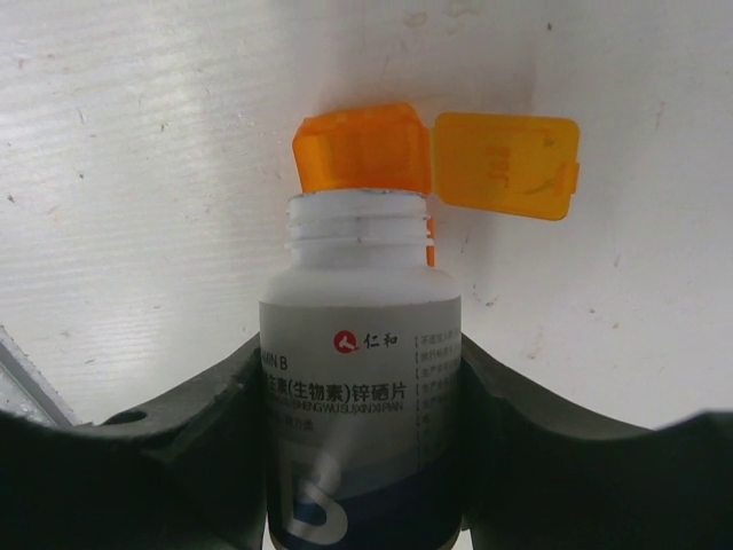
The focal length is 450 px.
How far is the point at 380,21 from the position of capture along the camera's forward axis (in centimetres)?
12.9

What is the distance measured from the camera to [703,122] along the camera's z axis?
14.9 centimetres

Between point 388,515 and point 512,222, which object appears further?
point 512,222

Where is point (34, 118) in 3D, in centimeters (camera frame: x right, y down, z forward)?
(-10.7, -5.1, 14.2)

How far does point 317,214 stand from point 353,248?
1.1 cm

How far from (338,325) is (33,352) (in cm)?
18.7

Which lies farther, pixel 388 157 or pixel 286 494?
pixel 388 157

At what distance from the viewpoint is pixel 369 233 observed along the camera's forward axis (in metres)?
0.097

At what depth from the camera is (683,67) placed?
13.9 centimetres

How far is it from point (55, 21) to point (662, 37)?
0.179 meters

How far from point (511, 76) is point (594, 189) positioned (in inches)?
2.15

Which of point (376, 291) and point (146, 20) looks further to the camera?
point (146, 20)

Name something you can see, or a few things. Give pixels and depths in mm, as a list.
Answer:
- white bottle [364, 264]: 97 mm
- orange cup [363, 147]: 124 mm

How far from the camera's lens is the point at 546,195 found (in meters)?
0.118

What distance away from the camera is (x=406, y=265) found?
0.330 ft

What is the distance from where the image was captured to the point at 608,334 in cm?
20.7

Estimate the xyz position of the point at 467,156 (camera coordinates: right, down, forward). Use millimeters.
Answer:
(28, -34, 124)

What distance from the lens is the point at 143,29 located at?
128mm
